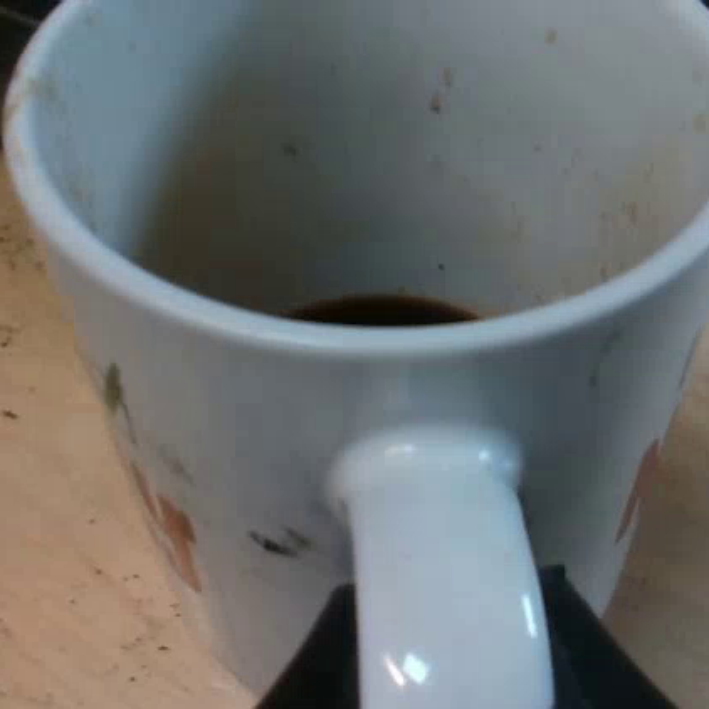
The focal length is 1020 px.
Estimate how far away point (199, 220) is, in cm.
15.4
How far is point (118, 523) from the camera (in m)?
0.294
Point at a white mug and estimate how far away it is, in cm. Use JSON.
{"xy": [231, 163], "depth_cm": 15.5}
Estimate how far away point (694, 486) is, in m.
0.297
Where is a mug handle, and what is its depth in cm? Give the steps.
Position in the image: (451, 622)
Endpoints: (358, 631), (541, 608)
Size in the image = √((541 − 358)² + (631 − 608)²) = 184 px
True size ≈ 1.5 cm
Distance = focal length × true size ÷ size in the image = 1020 × 1.5 ÷ 184 = 8.3 cm
